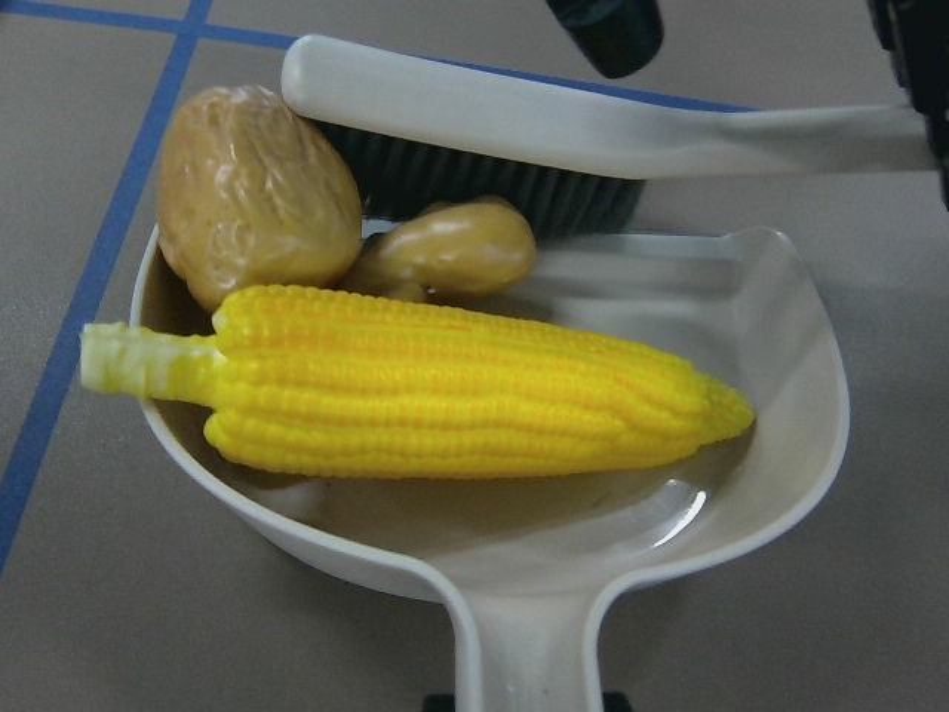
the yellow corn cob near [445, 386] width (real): 4.9 cm.
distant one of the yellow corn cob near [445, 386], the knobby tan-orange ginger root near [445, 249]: The knobby tan-orange ginger root.
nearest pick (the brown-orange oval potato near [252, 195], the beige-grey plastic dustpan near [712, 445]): The brown-orange oval potato.
